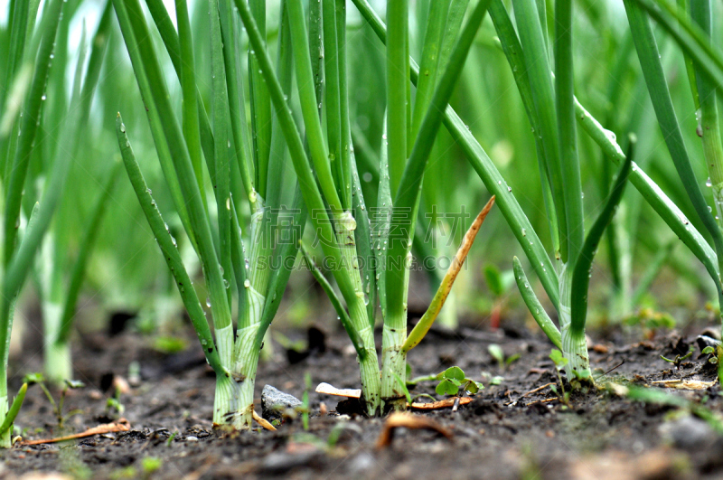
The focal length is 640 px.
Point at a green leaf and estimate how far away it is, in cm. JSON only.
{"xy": [168, 249], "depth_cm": 24.6}
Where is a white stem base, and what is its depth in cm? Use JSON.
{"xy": [568, 338], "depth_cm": 25.2}
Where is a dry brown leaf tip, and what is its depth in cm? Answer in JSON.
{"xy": [410, 425], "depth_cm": 20.1}
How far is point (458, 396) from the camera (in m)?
0.27
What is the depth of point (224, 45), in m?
0.26
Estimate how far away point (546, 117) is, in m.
0.24
